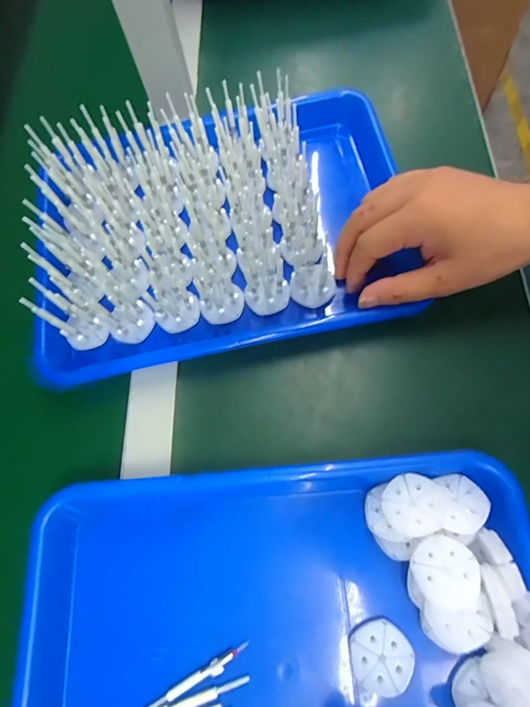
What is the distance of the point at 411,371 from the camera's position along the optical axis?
1.074ft

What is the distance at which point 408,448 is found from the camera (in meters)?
0.315

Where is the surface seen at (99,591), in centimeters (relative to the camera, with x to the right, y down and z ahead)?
(-11.6, 16.7, 27.9)

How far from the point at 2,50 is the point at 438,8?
2.168 ft

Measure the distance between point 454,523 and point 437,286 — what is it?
159mm

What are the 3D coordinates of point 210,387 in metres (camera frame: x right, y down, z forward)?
(-0.046, 0.029, 0.331)

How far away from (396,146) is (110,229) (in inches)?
16.53

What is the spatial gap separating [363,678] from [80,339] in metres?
0.311

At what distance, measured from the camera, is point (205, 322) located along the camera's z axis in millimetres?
341

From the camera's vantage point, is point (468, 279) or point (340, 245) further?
point (340, 245)

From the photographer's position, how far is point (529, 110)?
4.159 ft

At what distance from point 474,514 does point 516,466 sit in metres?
0.064

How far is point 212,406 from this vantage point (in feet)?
1.077

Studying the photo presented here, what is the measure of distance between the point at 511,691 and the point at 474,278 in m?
0.245

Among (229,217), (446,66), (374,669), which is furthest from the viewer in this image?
(446,66)

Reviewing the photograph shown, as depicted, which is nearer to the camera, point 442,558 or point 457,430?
point 442,558

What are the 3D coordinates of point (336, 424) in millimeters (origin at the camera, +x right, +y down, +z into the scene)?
(60, 59, 331)

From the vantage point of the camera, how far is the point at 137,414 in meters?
0.326

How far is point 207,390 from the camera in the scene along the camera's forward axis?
0.331 meters

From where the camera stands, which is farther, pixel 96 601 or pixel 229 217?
pixel 229 217

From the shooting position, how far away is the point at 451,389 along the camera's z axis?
317 mm

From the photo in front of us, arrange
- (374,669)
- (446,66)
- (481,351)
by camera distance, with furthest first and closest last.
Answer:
(446,66)
(481,351)
(374,669)

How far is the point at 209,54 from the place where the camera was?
1.599ft
